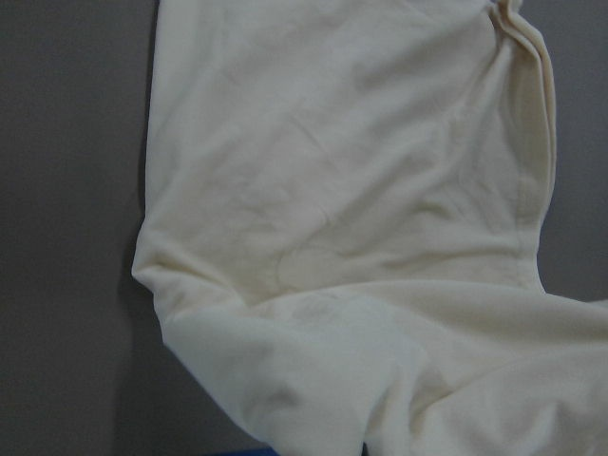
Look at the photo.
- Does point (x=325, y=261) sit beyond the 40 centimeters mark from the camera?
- no
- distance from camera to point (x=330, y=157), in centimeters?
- around 29.0 centimeters
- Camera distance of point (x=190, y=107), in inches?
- around 10.3 inches
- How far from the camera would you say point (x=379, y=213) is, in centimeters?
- around 30.2 centimeters
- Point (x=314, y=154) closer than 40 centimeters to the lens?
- yes
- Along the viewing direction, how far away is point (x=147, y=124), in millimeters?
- around 256 millimeters
